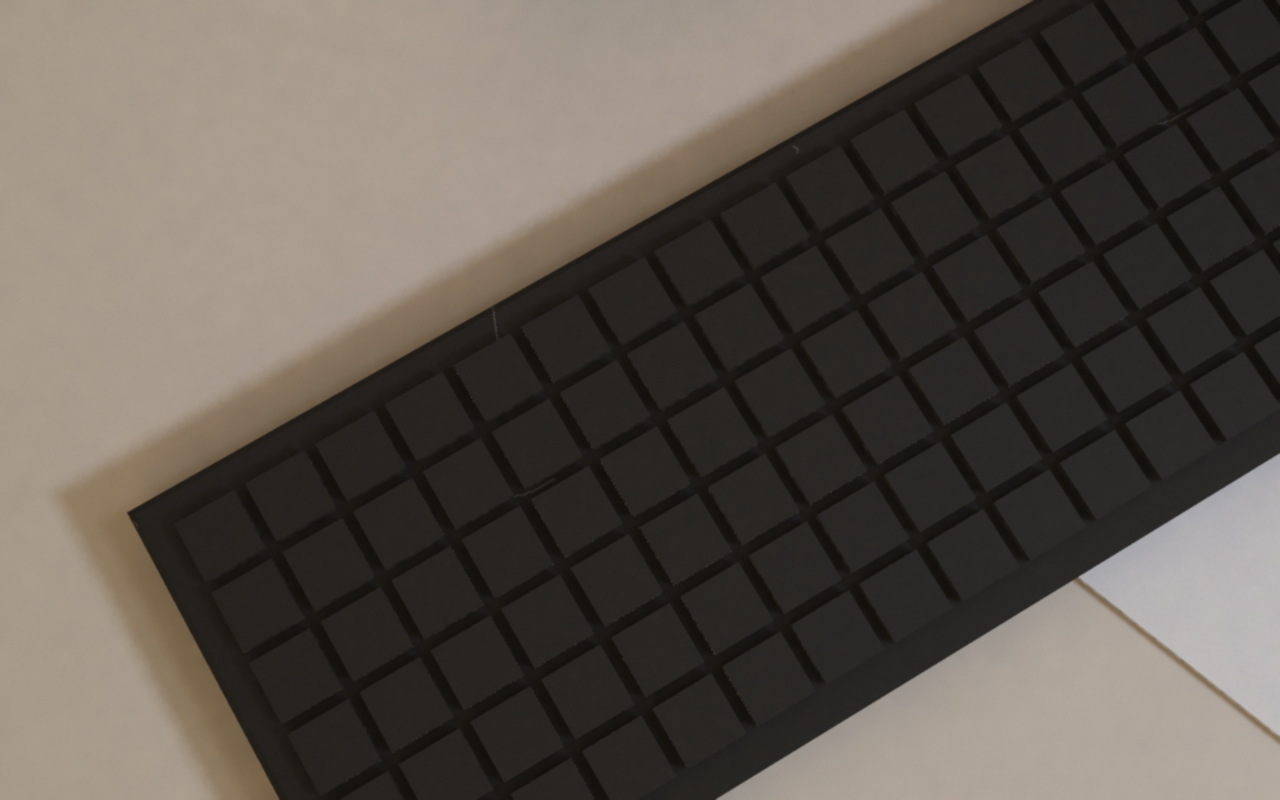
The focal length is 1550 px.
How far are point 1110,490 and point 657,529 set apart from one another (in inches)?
4.30

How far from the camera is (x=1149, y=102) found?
0.392 m

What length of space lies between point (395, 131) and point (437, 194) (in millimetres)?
21

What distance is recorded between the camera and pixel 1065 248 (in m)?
0.384

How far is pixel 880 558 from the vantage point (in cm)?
37.2

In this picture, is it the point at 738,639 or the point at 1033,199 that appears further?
the point at 1033,199

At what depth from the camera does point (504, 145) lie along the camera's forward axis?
1.340 ft

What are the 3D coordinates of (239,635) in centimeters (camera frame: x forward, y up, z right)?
(36.5, -5.5, -9.4)

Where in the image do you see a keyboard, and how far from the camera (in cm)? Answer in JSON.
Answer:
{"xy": [768, 432], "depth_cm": 37.5}

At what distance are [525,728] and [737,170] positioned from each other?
0.147 meters

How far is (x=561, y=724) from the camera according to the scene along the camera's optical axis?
1.195 feet

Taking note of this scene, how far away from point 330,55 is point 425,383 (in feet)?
0.327

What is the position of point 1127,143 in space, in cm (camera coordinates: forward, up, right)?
(39.3, 6.5, 12.3)

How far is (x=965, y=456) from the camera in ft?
1.227

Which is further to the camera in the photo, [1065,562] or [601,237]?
[601,237]

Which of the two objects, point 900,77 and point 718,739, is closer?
point 718,739

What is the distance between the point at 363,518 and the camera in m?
0.370

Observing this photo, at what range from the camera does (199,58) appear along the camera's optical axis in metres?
0.413
